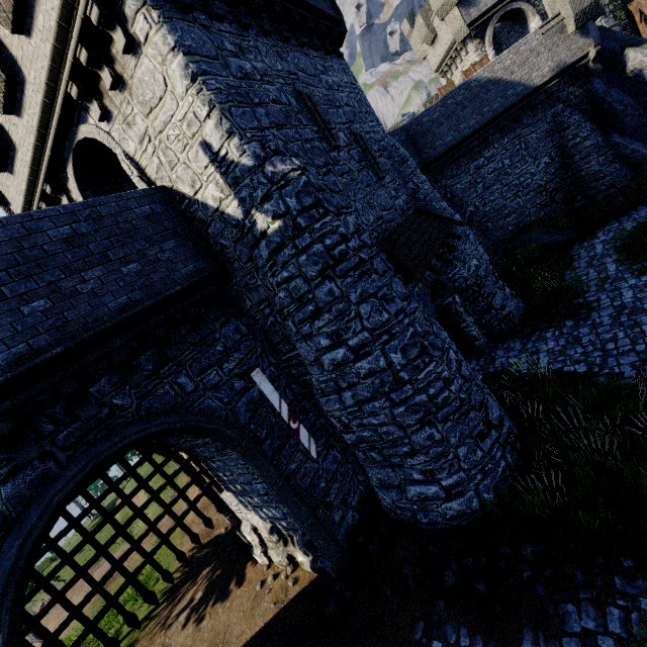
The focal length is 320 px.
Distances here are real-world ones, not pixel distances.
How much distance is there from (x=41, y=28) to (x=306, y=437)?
1124 centimetres

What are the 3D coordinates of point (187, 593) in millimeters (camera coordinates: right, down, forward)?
(-5123, 10188, 12188)

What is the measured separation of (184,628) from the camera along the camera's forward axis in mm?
10820

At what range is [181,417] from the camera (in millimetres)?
7125

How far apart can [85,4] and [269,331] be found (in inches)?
313

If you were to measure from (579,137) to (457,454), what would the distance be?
68.4 ft

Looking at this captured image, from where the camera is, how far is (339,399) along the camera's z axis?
8344 mm

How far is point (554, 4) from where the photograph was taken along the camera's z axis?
1728 cm

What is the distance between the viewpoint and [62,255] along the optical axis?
6.28 m

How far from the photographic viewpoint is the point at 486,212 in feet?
66.8

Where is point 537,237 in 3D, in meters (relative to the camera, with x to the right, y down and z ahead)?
(12.79, -5.17, 19.34)

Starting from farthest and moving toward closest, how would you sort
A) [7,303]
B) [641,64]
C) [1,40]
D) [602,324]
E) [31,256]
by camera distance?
[641,64] → [602,324] → [1,40] → [31,256] → [7,303]

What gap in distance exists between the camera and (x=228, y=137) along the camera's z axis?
704cm

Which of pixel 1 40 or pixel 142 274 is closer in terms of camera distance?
pixel 142 274

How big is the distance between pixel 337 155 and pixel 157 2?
523cm

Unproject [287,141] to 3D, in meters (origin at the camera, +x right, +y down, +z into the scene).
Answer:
(-0.90, -4.59, 8.13)

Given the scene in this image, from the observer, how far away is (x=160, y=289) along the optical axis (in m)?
7.44

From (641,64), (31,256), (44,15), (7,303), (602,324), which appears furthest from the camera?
(641,64)

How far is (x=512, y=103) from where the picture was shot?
1834cm

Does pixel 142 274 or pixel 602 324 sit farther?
pixel 602 324

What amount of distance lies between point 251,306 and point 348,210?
376cm

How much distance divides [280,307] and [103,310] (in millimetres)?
3813
